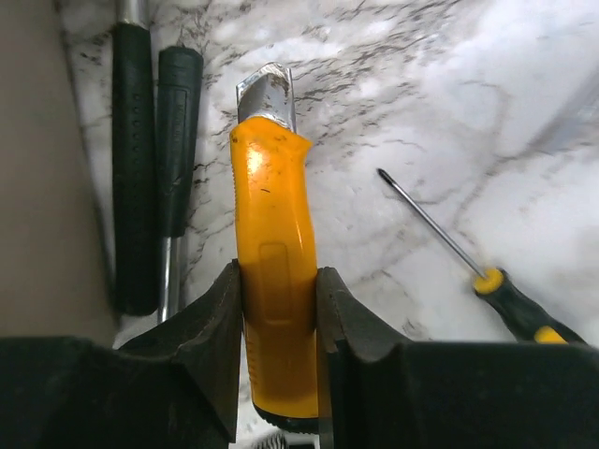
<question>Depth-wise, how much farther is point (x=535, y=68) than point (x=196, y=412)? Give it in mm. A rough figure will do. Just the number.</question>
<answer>85</answer>
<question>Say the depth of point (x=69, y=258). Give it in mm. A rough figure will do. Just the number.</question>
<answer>142</answer>
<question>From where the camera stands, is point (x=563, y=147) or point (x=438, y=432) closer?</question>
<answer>point (x=438, y=432)</answer>
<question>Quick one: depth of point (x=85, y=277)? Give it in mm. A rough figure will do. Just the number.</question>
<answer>155</answer>
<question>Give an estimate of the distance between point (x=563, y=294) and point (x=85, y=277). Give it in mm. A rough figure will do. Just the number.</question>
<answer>232</answer>
